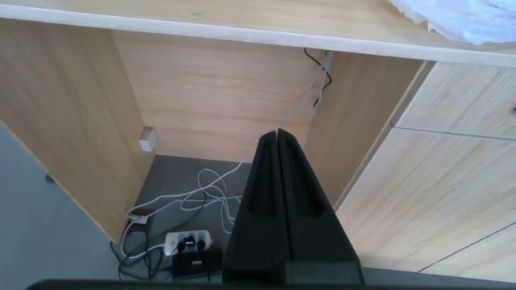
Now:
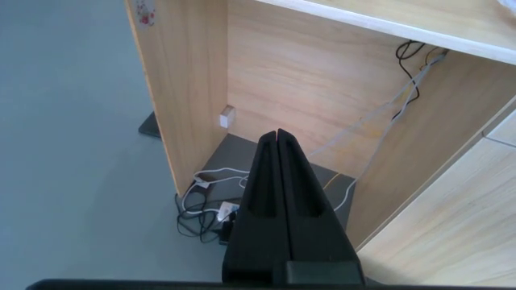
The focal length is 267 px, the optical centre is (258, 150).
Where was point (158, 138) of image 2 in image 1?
hidden
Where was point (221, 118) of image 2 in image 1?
[141, 142]
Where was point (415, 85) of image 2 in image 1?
[325, 71]
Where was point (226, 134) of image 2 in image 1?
[153, 157]
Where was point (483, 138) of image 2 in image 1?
[393, 127]
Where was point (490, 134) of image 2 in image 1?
[398, 124]
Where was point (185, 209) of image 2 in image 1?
[126, 254]
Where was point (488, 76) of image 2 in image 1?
[385, 61]
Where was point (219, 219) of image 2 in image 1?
[167, 254]
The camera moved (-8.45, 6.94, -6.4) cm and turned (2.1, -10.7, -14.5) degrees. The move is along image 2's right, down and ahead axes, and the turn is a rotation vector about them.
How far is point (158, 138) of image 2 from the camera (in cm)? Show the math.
Same point in image 1: hidden, so can't triangulate
Estimated depth ≈ 136.3 cm
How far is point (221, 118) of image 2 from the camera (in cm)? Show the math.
Same point in image 1: (141, 142)
Lens distortion: small
Corrected for the turn = (141, 142) rotated by (-2.1, 10.7, 14.5) degrees = (200, 131)
Shift in x = 200 - 221 = -21 px
Pixels from centre = 200 - 258 = -58 px
Depth = (focal length × move right - pixels from centre × move ahead) / shift = (267 × (-8.45) - (-58) × (-6.4)) / (-21) = (-2256.15 - 371.2) / (-21) = -2627.35 / (-21) = 125.1 cm
